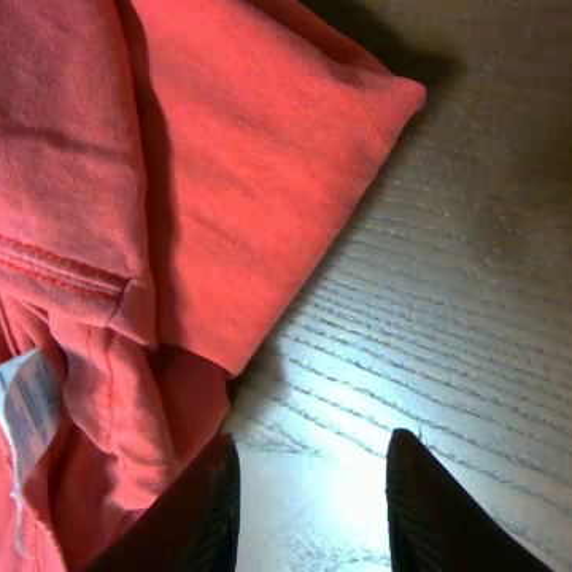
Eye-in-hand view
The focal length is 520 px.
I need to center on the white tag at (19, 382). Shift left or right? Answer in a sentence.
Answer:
In the photo, the white tag at (19, 382) is found to the left of the gripper.
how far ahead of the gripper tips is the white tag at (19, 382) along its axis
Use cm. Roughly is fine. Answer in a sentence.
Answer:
Measured along the approach axis, the fingertips are short of the white tag at (19, 382) by 6 cm.
